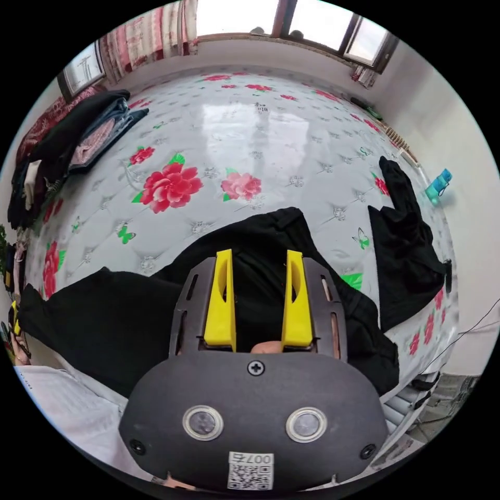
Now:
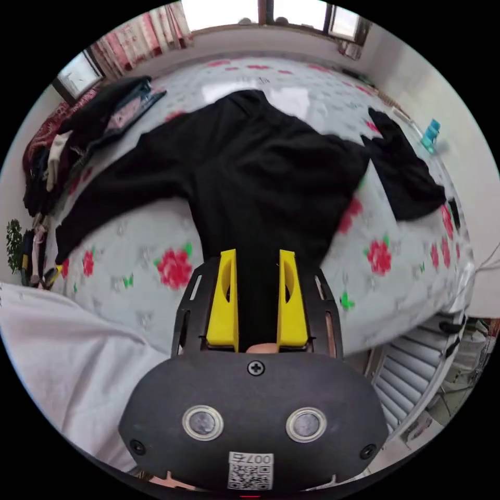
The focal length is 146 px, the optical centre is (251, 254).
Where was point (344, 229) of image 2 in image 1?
hidden
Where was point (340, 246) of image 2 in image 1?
hidden
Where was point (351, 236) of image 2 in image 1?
hidden
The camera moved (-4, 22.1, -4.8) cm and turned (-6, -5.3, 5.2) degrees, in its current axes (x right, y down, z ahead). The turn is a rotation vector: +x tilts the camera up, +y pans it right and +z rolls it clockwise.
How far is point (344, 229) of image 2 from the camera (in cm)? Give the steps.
In image 1: hidden, so can't triangulate
Depth ≈ 27.2 cm
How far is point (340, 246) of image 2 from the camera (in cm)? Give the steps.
In image 1: hidden, so can't triangulate
Depth ≈ 26.8 cm
